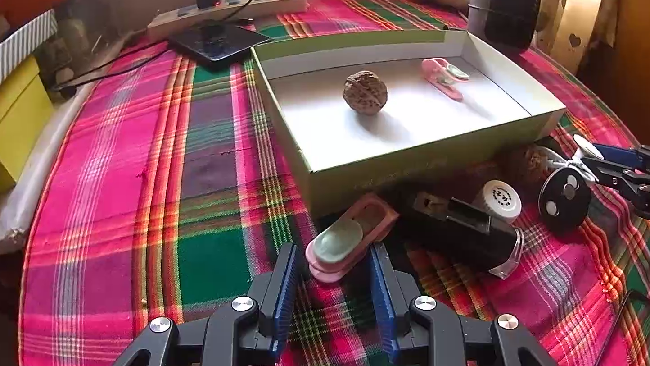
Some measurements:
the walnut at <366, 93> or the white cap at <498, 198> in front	white cap
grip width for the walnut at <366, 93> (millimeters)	31
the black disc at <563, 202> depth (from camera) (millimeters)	134
